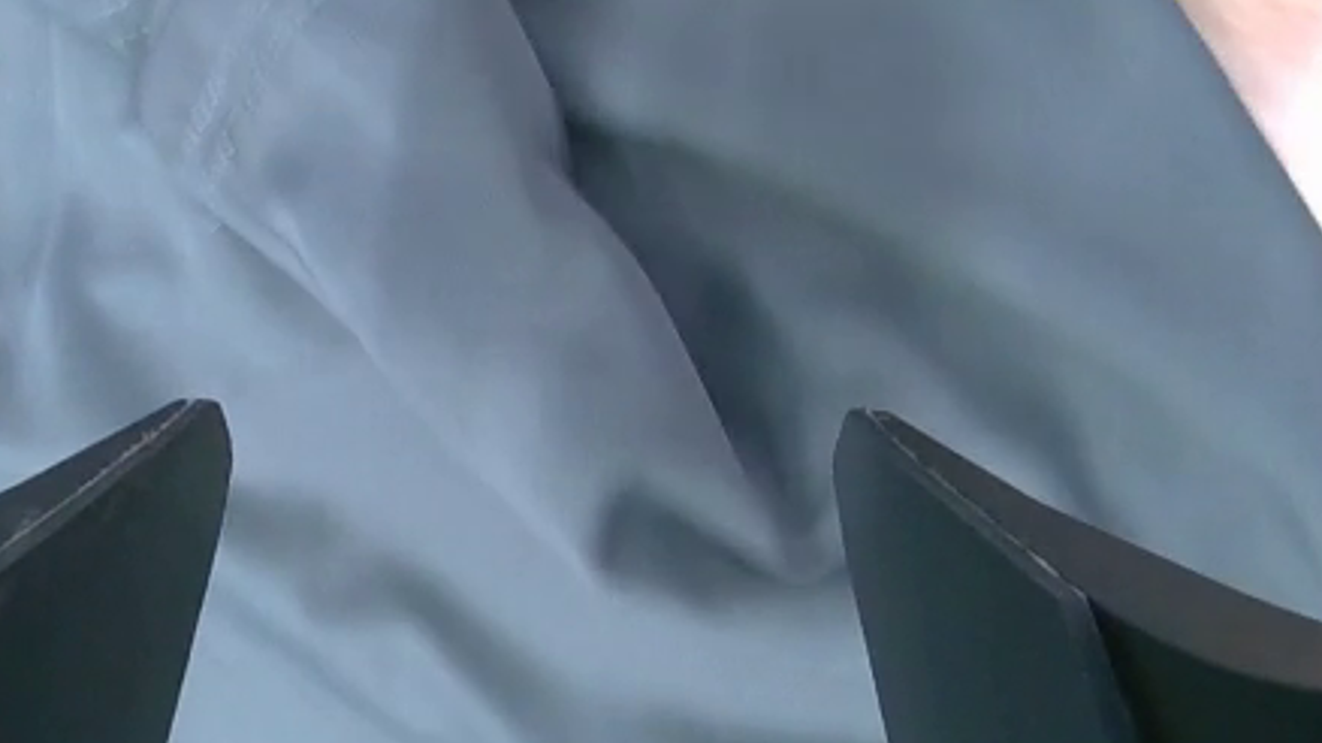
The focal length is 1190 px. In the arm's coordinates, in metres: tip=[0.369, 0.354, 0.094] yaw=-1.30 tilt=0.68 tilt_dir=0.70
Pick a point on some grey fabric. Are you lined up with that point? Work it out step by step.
Grey fabric: pixel (523, 25)
Where the gripper would land if lowered vertically: (637, 300)
Gap right in the picture ≈ -0.024 m
Gap up in the picture ≈ 0.045 m
Picture right, in the arm's axes = (cos(yaw), sin(yaw)) = (cos(-1.30), sin(-1.30)) = (0.267, -0.964)
Picture up, in the arm's axes = (-sin(yaw), cos(yaw)) = (0.964, 0.267)
Move = gap right × picture right + gap up × picture up = -0.024 × (0.267, -0.964) + 0.045 × (0.964, 0.267) = (0.037, 0.035) m
New position = tip + move = (0.369, 0.354) + (0.037, 0.035) = (0.406, 0.389) m
Length of the move = √(0.037² + 0.035²) = 0.051 m
Lined up (within 0.02 m)? 0.051 ≥ 0.02, so no
